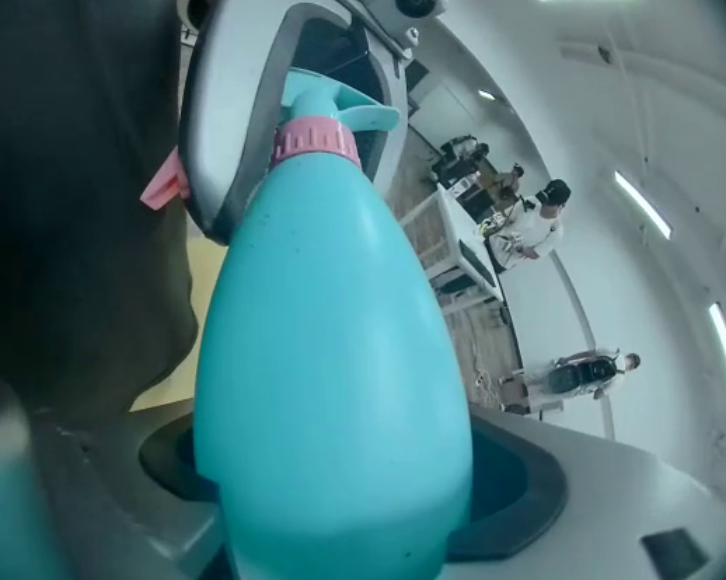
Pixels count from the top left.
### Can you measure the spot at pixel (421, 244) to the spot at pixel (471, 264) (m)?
approx. 1.71 meters

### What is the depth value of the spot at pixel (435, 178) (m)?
approx. 4.68 meters

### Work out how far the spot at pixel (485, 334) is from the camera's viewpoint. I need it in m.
approx. 3.34 meters

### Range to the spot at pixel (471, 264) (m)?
approx. 1.37 meters

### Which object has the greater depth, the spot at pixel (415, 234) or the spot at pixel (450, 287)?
the spot at pixel (415, 234)

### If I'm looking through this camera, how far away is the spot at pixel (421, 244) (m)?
approx. 3.00 meters

